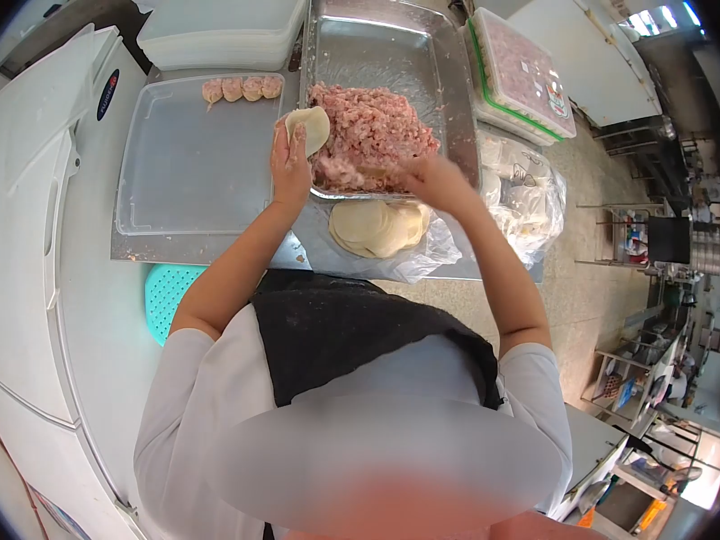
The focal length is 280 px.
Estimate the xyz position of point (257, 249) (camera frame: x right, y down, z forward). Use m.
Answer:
(-0.130, -0.026, 0.336)

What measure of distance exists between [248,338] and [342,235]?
275mm

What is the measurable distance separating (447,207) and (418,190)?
47mm

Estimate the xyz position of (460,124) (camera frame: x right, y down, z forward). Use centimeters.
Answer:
(20.2, -29.1, 47.4)

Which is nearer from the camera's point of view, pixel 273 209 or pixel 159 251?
pixel 273 209

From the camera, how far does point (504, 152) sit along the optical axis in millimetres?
481

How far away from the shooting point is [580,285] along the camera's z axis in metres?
1.77

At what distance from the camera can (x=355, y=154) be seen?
0.43 meters

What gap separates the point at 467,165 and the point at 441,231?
14.3cm

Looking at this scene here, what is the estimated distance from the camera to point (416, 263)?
0.51 m

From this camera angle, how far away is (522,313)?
1.021 ft

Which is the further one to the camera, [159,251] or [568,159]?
[568,159]

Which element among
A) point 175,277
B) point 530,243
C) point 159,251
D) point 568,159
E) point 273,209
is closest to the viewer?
point 273,209

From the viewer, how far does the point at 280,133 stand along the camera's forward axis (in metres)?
0.32

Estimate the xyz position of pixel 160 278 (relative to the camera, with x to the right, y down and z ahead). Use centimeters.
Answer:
(-54.0, 2.0, 60.8)

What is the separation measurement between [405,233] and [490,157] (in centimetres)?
23.3

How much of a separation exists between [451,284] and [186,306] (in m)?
1.39

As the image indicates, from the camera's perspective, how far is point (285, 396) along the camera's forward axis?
0.17 meters

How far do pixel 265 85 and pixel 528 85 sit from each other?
556 mm

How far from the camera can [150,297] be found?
1.979 ft

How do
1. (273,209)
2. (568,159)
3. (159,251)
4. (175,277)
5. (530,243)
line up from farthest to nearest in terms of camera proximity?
1. (568,159)
2. (175,277)
3. (530,243)
4. (159,251)
5. (273,209)

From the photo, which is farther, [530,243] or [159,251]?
[530,243]

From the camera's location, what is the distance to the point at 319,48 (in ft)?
1.42
